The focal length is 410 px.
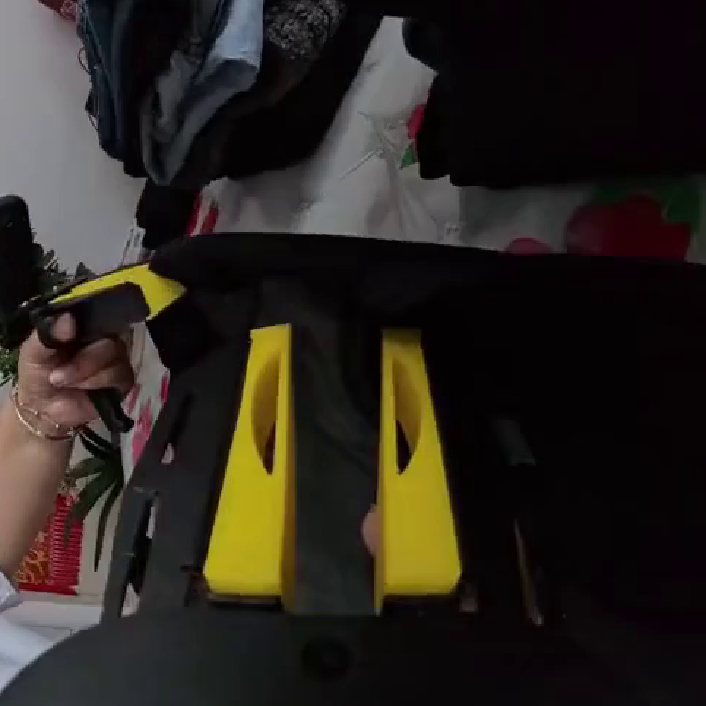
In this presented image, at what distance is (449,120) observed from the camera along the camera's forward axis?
0.863 ft

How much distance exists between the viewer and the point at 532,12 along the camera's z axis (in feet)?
0.514

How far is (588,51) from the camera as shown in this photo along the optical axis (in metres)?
0.162

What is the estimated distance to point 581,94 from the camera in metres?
0.188

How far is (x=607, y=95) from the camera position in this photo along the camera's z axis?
178mm

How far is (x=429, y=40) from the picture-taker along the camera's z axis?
0.225m

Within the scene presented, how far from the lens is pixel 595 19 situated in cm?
14.1
